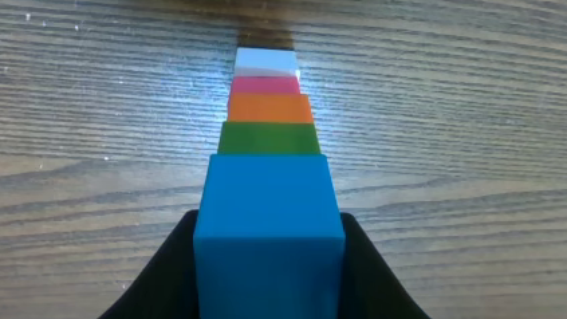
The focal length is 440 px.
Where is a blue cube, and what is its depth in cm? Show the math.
Position in the image: (270, 236)
Endpoints: (195, 245), (343, 245)
Span in the image = 343 - 195 = 148 px
True span: about 2.6 cm
Depth = focal length * true span / span in the image = 440 * 2.6 / 148 = 7.7 cm
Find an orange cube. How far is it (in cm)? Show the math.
Position in the image: (255, 106)
Endpoints: (228, 107), (310, 109)
Span in the image = sqrt((310 - 228)^2 + (109 - 107)^2) = 82 px
True span: about 2.4 cm
Depth = focal length * true span / span in the image = 440 * 2.4 / 82 = 12.9 cm
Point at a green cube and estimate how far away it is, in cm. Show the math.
Position in the image: (248, 138)
Endpoints: (220, 138), (317, 138)
Span in the image = 317 - 220 = 97 px
True span: about 2.4 cm
Depth = focal length * true span / span in the image = 440 * 2.4 / 97 = 10.9 cm
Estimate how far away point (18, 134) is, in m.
0.21
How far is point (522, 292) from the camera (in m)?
0.26
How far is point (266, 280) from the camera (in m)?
0.08
